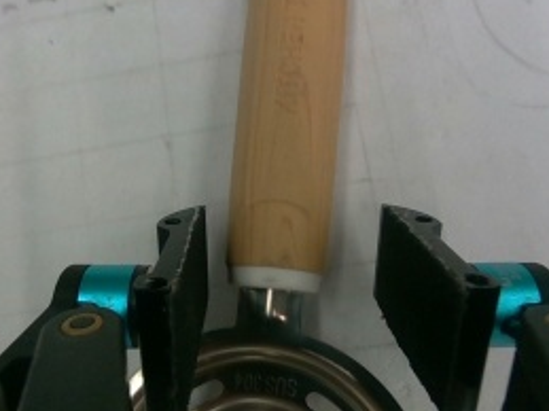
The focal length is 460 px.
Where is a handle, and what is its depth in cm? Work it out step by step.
Location: (289, 109)
Edges: (237, 129), (338, 138)
Span in the image = √((338 − 237)² + (138 − 129)²) = 101 px
True span ≈ 2.2 cm
Distance from the camera = focal length × true span / span in the image = 460 × 2.2 / 101 = 10.0 cm
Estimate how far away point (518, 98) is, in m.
0.111
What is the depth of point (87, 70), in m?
0.121
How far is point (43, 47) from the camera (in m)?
0.123
